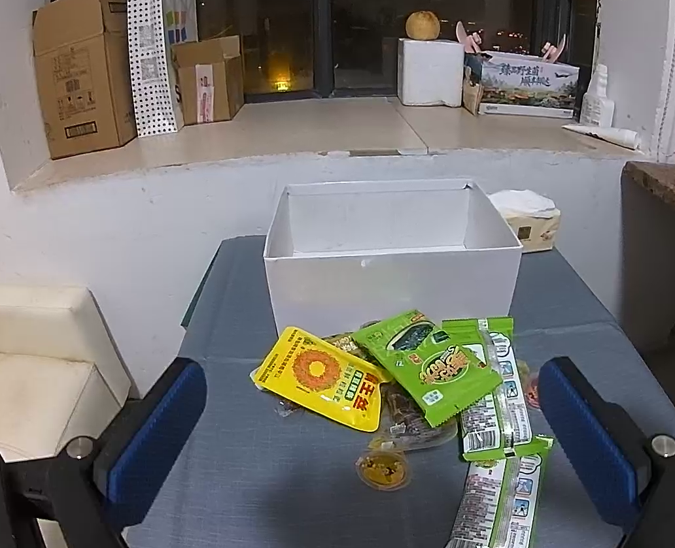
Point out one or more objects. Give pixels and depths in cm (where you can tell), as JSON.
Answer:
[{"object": "clear-wrapped brown snack", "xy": [405, 424]}, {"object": "green seed packet", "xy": [426, 367], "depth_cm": 36.2}, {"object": "clear strip", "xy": [498, 399]}, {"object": "yellow sunflower-seed packet", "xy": [320, 386], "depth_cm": 39.0}, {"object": "open white box", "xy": [391, 275], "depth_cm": 42.9}, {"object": "grey-blue table", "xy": [265, 530], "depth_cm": 29.1}]

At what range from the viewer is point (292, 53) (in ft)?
3.506

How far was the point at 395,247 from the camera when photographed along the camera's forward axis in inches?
25.27

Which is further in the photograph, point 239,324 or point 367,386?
point 239,324

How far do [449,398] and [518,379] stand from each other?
3.46 inches

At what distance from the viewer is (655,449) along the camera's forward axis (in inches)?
2.37

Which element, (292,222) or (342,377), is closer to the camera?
(342,377)

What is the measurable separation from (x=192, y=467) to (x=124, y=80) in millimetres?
860

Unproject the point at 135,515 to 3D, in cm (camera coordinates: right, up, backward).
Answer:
(-4.6, -5.5, -7.0)

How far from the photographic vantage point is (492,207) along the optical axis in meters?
0.505

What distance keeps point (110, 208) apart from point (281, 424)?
1.925 feet

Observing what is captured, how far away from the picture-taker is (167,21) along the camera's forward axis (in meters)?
0.768

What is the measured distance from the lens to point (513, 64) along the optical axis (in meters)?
0.856

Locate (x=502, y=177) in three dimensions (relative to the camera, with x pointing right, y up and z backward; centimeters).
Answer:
(31.8, 18.4, -71.6)

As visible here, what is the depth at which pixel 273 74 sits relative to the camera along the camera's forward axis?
43.47 inches

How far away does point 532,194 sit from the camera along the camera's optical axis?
0.574 meters

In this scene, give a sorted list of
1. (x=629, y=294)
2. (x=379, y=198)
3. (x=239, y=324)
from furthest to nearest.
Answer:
(x=629, y=294), (x=379, y=198), (x=239, y=324)

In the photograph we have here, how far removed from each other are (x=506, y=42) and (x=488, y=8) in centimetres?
12.9
